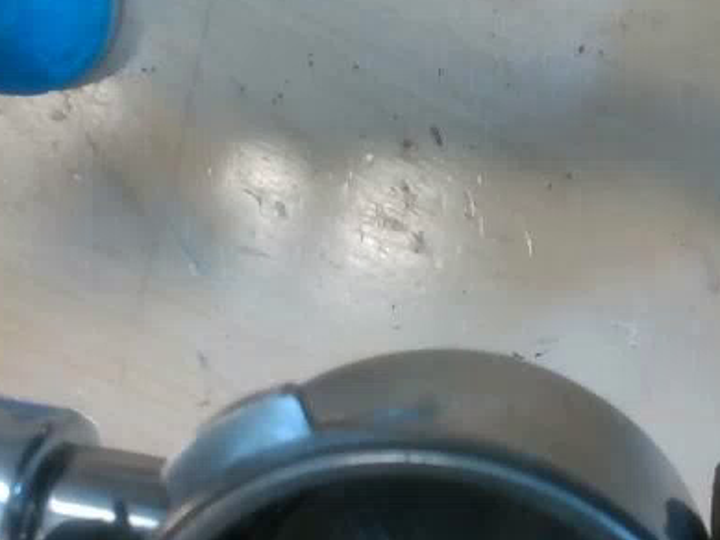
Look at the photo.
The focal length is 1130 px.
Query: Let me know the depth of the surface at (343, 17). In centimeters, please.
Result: 26.4
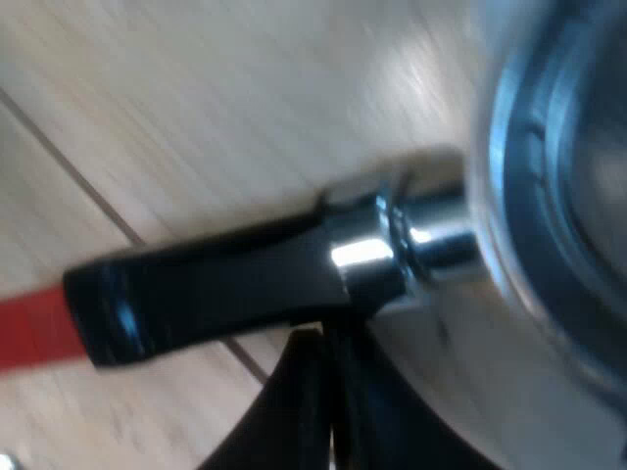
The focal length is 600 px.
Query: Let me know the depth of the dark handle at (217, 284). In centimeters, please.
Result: 11.6
